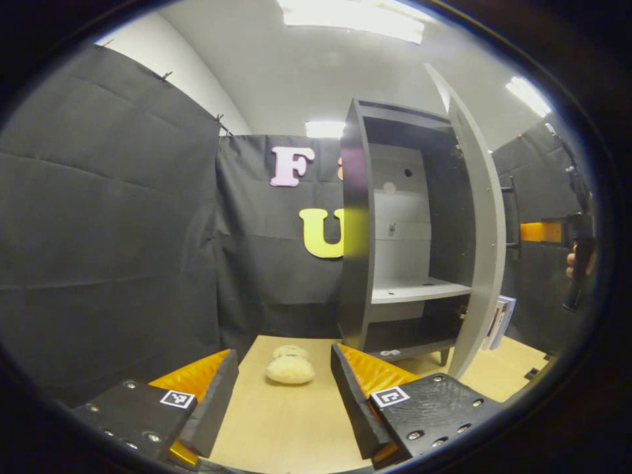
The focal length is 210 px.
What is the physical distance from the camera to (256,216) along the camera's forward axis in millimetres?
1154

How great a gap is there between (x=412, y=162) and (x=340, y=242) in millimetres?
637

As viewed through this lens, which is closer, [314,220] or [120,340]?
[120,340]

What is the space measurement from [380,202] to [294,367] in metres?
0.73

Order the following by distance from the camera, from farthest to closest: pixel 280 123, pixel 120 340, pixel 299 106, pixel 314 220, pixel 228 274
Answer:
1. pixel 280 123
2. pixel 299 106
3. pixel 314 220
4. pixel 228 274
5. pixel 120 340

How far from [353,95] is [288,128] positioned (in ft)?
4.32

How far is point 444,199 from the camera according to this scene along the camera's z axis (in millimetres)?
696

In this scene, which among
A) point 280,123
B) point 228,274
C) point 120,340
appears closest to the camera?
point 120,340

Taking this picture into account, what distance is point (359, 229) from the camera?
1.997 ft

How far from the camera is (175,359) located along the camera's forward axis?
2.016ft

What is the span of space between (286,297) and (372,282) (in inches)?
26.04

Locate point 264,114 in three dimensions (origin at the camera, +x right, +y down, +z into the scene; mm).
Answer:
(-652, -2060, 2537)

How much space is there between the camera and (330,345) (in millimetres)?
804

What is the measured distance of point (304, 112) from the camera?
2.60 m

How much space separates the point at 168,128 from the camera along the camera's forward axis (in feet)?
2.23

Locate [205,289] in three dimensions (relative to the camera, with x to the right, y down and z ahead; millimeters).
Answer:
(-547, 309, 923)

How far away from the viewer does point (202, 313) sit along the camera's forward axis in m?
0.86

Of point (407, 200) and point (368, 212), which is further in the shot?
point (407, 200)

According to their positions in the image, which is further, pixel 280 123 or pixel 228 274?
pixel 280 123

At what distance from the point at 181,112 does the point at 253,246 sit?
3.087 ft

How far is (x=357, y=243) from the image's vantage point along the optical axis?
62.2cm

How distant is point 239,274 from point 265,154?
0.90m

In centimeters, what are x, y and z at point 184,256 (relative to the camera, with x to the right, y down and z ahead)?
(-59.4, 10.2, 81.9)
